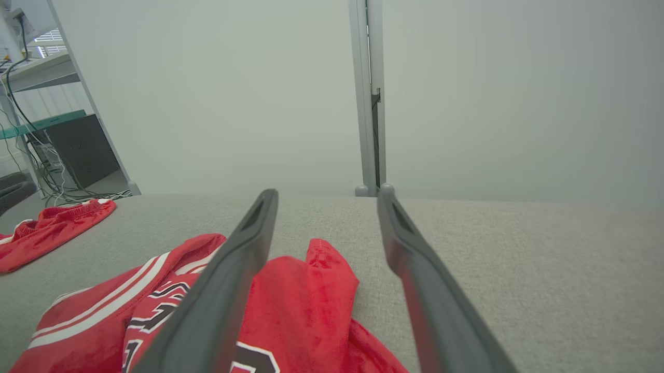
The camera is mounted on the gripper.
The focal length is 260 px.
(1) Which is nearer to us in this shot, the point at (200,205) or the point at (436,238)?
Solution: point at (436,238)
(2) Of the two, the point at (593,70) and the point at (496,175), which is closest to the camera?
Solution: point at (593,70)
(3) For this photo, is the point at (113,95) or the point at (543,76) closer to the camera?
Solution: point at (543,76)
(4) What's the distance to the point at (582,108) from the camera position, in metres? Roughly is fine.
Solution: 0.49
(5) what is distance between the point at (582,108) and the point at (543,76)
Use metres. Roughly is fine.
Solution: 0.11
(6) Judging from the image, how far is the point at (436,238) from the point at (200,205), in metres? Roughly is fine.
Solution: 0.40
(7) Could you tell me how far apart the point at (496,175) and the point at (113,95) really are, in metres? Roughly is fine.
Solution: 1.18
